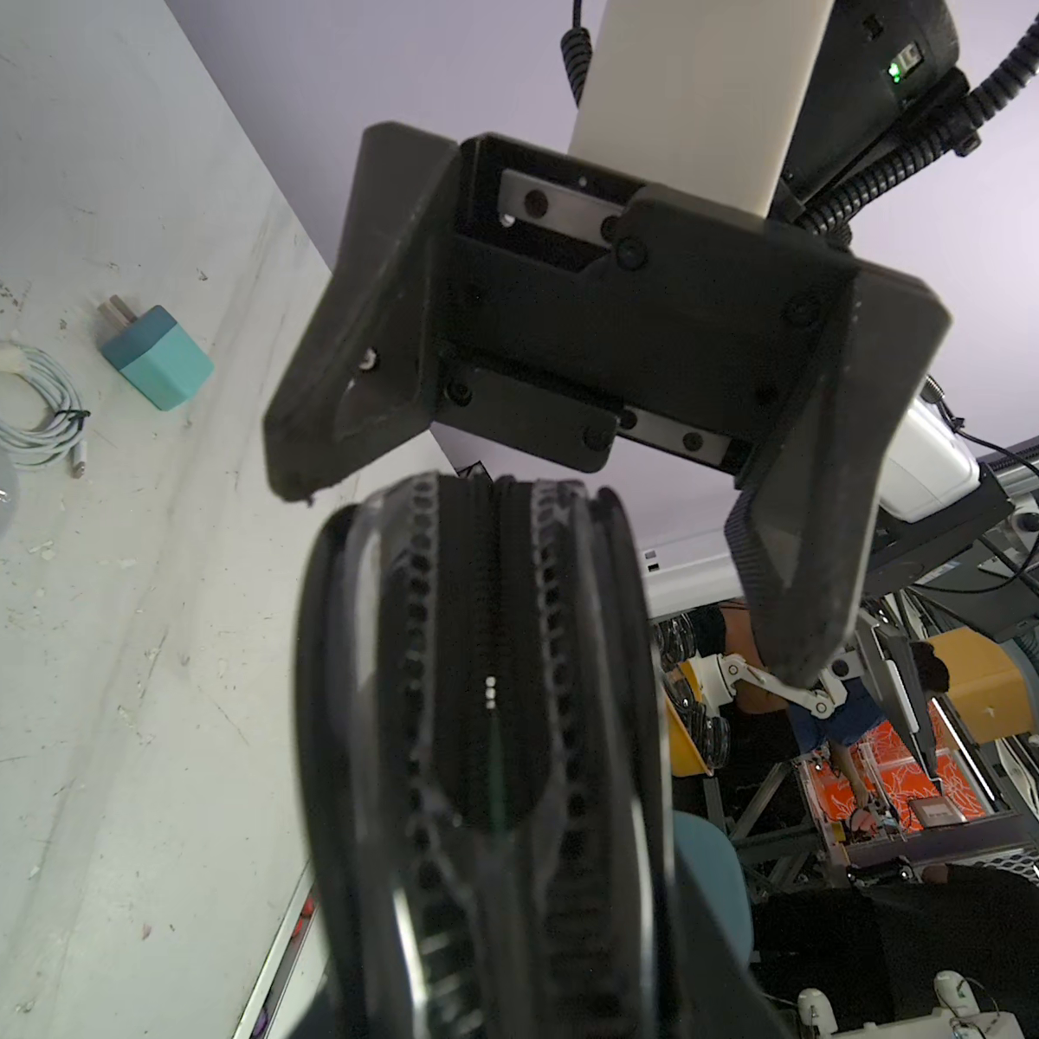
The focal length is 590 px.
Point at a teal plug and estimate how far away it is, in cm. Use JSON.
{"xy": [155, 355], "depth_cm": 34.3}
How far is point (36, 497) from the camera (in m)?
0.282
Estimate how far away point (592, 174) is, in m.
0.136
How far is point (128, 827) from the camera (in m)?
0.265
